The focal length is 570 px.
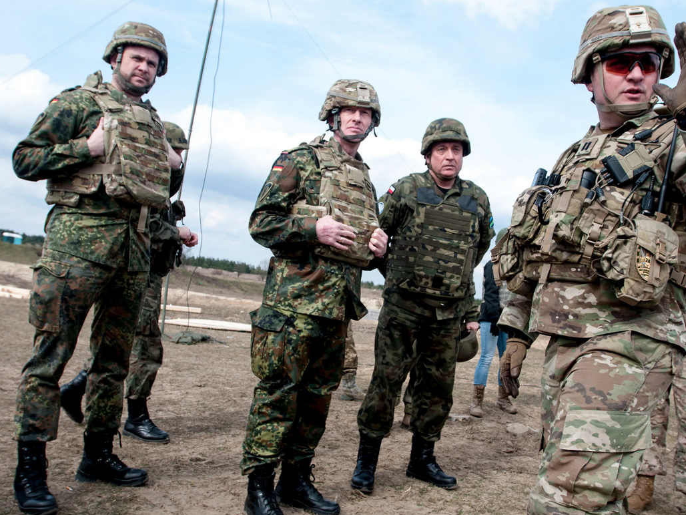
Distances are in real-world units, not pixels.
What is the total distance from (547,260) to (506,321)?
1.43 ft

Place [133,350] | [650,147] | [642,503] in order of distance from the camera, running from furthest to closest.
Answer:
1. [133,350]
2. [642,503]
3. [650,147]

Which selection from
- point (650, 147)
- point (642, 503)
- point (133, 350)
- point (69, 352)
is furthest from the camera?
point (133, 350)

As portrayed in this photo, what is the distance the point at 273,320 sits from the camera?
3354mm

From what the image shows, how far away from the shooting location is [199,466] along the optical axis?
13.8 feet

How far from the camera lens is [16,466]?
139 inches

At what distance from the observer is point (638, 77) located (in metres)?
2.57

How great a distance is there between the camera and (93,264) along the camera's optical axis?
11.1 feet

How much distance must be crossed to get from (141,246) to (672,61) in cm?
313

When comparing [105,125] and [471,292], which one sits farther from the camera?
[471,292]

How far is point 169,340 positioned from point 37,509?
6.89m

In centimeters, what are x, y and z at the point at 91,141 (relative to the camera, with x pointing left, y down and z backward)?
(146, -67, -339)

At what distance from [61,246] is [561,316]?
8.92 ft

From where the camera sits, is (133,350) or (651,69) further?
(133,350)

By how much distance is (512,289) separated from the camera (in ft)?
9.60

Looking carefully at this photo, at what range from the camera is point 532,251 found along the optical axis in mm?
2711

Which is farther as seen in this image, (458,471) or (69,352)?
(458,471)

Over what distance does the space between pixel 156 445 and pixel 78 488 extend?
1.05 metres

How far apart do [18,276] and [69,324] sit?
15.6 m

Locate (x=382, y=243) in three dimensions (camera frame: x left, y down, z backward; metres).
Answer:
(-0.24, -0.09, -3.52)

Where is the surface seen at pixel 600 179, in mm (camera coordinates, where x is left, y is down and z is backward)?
(-1127, -341, -2475)

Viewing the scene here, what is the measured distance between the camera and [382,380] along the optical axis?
13.8 feet

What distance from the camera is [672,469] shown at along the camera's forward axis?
210 inches
